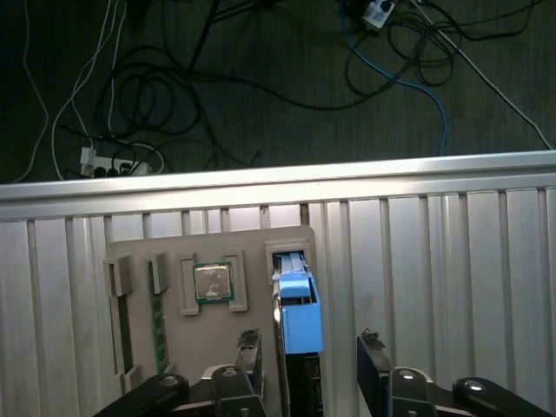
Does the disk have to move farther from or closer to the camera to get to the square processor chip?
farther
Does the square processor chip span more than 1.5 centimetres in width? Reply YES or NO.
YES
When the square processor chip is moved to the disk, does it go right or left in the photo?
right
